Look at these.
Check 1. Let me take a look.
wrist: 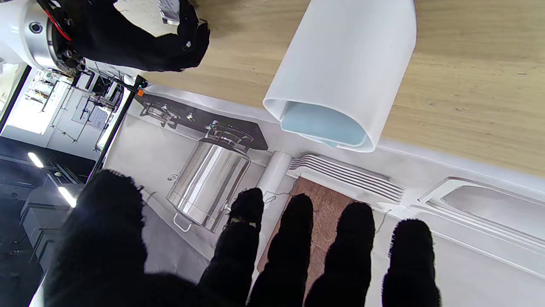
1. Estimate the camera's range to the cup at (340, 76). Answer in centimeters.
around 15.8 centimeters
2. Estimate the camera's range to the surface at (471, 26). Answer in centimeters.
around 17.7 centimeters
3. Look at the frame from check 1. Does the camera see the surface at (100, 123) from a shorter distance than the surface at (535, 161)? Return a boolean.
false
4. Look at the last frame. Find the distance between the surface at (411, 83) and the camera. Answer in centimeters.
around 27.6 centimeters
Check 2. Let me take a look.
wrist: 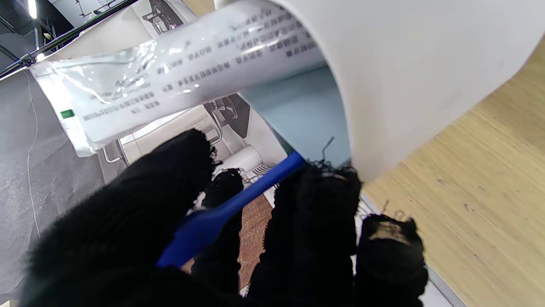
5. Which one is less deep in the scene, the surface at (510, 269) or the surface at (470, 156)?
the surface at (470, 156)
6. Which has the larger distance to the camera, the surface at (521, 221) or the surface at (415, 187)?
the surface at (415, 187)
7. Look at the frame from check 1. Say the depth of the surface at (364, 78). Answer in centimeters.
around 16.0 centimeters
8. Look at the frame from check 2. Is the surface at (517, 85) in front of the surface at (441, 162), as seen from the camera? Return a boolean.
true
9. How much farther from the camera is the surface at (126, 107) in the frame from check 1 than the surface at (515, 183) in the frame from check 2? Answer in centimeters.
89.1 centimeters
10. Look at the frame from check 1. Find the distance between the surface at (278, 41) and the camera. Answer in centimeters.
around 30.8 centimeters
